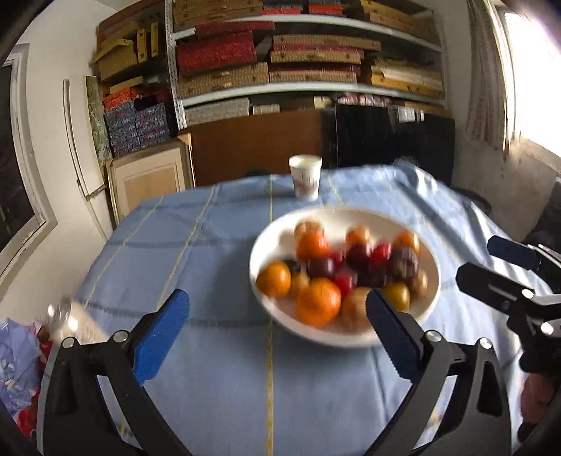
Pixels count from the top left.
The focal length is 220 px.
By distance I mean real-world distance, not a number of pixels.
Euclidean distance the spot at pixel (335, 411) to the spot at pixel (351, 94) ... 150cm
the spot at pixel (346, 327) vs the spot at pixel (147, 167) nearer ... the spot at pixel (346, 327)
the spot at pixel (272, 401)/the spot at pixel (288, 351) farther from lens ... the spot at pixel (288, 351)
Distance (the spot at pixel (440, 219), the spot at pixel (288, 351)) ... 39cm
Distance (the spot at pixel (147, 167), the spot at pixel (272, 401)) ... 137cm
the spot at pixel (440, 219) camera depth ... 35cm
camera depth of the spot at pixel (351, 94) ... 113cm
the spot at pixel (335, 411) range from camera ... 14cm
